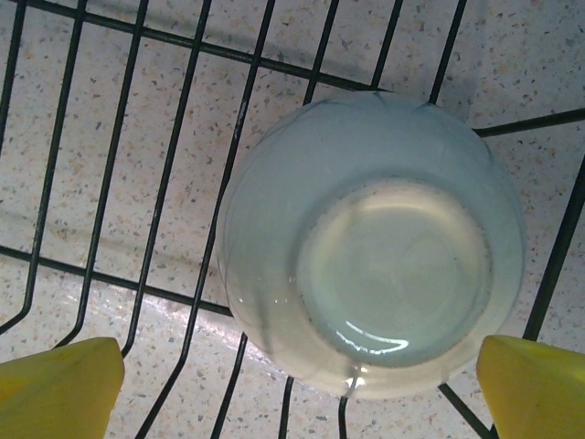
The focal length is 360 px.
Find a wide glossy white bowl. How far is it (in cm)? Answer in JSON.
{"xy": [370, 228], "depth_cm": 8.9}
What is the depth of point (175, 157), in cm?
17.8
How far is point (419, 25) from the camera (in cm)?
16.9
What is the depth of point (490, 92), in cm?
17.1
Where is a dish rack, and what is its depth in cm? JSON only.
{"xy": [137, 29], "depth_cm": 15.4}
